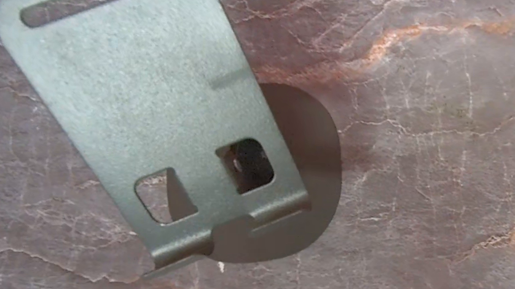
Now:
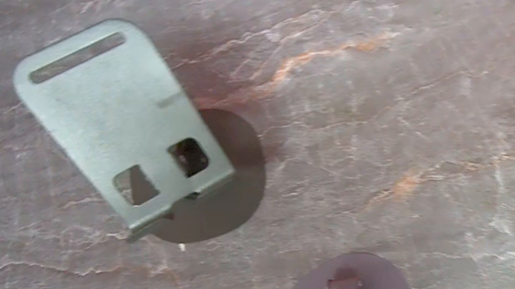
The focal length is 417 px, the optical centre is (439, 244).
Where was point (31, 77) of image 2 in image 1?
[22, 17]
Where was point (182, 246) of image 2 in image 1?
[222, 266]
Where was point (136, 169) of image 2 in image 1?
[169, 174]
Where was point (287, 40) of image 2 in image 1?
[392, 5]
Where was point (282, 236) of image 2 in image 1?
[352, 275]
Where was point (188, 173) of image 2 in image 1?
[241, 187]
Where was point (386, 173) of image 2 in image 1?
[503, 211]
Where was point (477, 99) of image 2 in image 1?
out of view
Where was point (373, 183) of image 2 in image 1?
[483, 223]
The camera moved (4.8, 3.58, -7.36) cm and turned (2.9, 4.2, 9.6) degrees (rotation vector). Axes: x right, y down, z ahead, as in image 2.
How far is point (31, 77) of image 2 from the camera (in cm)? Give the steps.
Match in image 1: (22, 17)
Lens distortion: small, but non-square pixels can throw off triangulation
Estimated depth ≈ 18.0 cm
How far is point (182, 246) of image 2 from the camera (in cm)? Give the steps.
Match in image 1: (222, 266)
Lens distortion: small
Corrected for the turn = (222, 266) rotated by (-2.9, -4.2, -9.6) degrees = (189, 329)
Parallax in y = 329 - 246 = 83 px
Pixels from centre = 329 - 244 = 85 px
Depth = (focal length · move down - pixels from centre · move ahead) / parallax = (417 · 3.58 - 85 · (-7.36)) / 83 = (1492.86 - (-625.6)) / 83 = 2118.46 / 83 = 25.5 cm
